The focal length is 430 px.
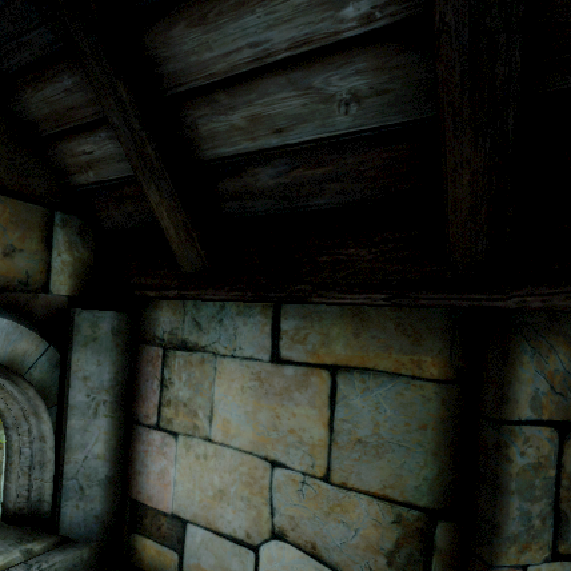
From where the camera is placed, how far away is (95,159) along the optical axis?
6.78 feet

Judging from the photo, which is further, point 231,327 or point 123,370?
point 123,370

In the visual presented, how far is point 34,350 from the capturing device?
2076mm

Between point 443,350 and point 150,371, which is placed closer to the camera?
point 443,350

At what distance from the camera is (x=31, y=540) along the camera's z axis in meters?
1.95

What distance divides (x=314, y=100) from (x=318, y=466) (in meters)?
1.40

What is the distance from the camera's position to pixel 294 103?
61.0 inches

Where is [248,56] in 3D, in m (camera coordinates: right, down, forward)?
(-0.13, -0.76, 1.50)

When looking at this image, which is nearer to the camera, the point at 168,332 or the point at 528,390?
the point at 528,390

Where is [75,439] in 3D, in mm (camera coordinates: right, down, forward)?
(-1118, 823, 2103)

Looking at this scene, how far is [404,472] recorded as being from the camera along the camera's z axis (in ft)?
5.27

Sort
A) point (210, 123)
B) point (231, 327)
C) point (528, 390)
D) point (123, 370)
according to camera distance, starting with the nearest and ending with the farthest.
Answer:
1. point (528, 390)
2. point (210, 123)
3. point (231, 327)
4. point (123, 370)

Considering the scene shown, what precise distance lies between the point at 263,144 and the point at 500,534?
1.59 metres

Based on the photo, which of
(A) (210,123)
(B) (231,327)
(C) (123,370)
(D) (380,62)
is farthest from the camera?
(C) (123,370)

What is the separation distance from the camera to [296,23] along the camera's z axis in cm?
139

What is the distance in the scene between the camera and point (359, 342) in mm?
1752

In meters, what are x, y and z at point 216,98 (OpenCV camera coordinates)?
(-0.26, -0.69, 1.64)

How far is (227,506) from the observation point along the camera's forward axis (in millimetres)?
1932

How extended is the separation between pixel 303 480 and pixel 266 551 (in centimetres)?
39

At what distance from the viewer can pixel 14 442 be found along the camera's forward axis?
6.93 feet

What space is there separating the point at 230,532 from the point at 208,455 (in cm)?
37

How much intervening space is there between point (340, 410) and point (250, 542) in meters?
0.78

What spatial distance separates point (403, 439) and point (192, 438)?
3.40 ft
